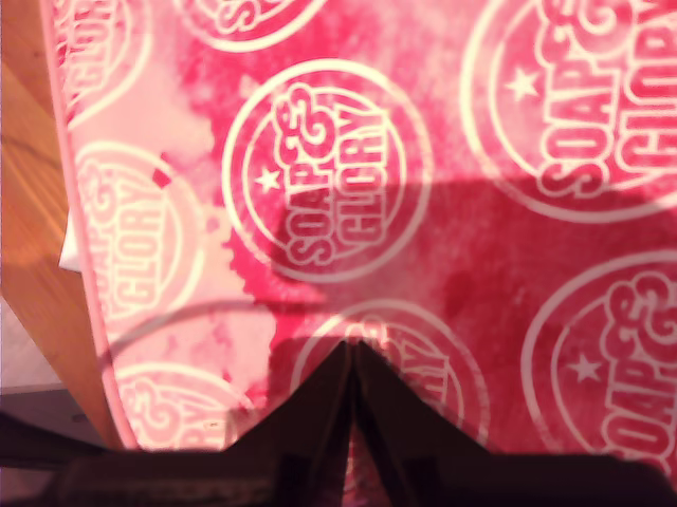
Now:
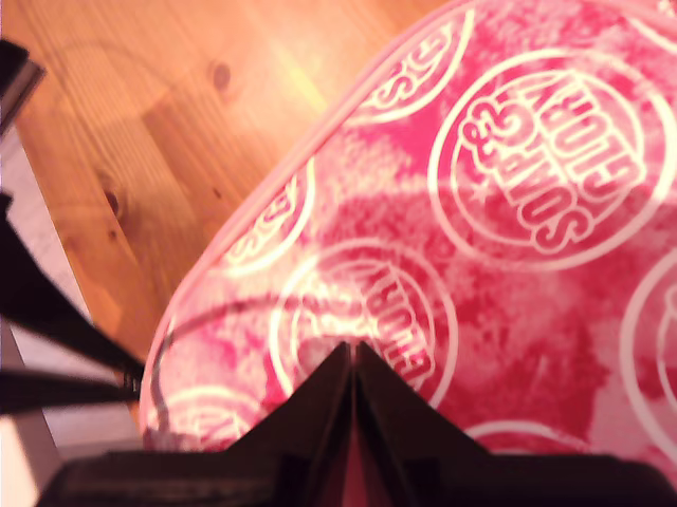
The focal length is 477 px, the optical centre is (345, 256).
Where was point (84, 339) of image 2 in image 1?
out of view
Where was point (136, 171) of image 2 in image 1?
out of view
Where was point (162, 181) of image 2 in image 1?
out of view
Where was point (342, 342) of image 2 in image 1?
moved
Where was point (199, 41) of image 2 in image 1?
out of view
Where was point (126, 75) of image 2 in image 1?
out of view
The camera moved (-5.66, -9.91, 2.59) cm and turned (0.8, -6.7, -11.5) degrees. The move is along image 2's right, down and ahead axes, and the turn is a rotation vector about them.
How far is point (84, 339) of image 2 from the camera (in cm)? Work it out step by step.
Match in image 1: out of view, so can't triangulate
Depth ≈ 15.3 cm
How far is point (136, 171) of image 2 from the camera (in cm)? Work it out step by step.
Match in image 1: out of view, so can't triangulate
Depth ≈ 27.4 cm
